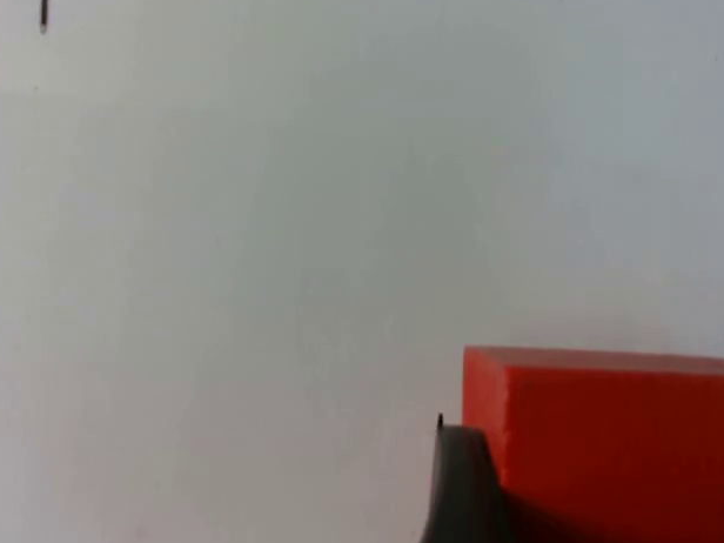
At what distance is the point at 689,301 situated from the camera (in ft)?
0.516

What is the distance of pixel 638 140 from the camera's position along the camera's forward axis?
0.160 metres

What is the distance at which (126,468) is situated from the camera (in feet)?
0.543

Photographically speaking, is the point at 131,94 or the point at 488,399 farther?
the point at 131,94

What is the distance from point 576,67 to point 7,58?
134 millimetres

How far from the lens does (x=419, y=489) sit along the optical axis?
0.523ft

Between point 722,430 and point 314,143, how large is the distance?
10.6 cm

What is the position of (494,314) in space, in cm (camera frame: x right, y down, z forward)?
(3.0, 1.0, 16.0)

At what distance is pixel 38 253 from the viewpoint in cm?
17.1

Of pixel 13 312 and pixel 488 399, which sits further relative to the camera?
pixel 13 312

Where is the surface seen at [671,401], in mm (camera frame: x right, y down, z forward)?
(40, 17, 93)

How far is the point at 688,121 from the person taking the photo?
159mm

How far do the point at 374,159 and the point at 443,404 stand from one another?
0.058 meters

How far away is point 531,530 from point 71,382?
0.117 m

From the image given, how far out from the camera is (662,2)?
16.1cm

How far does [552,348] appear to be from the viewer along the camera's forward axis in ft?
0.515

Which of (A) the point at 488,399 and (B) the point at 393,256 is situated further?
(B) the point at 393,256

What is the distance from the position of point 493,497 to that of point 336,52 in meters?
0.111

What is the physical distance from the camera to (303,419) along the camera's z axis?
163 mm

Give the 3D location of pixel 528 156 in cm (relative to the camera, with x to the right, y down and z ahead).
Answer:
(3.7, -2.6, 16.2)

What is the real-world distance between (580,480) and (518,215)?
3.09 inches
